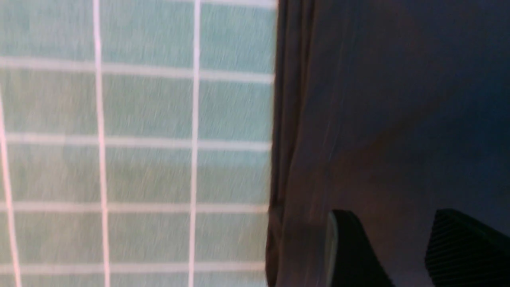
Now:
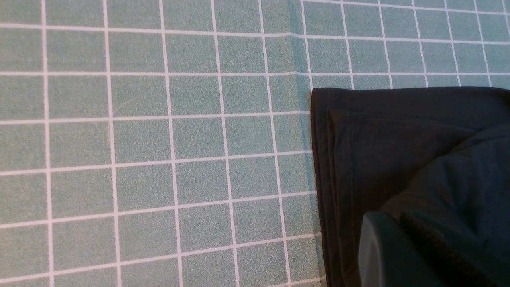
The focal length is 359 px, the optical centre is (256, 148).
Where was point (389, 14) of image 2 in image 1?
out of view
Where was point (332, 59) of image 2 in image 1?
out of view
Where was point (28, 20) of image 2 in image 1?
out of view
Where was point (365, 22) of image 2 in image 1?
out of view
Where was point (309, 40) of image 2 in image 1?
out of view
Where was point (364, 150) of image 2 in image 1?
out of view
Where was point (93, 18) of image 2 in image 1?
out of view
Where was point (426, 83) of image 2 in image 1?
out of view
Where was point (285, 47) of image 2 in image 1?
out of view
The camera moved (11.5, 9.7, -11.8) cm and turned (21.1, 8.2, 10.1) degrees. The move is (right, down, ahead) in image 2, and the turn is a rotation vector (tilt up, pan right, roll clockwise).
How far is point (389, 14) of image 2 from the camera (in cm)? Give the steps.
In image 1: out of view, so can't triangulate
Depth by eye ~ 41.7 cm
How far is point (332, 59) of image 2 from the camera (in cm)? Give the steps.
In image 1: out of view, so can't triangulate
Depth by eye ~ 38.4 cm
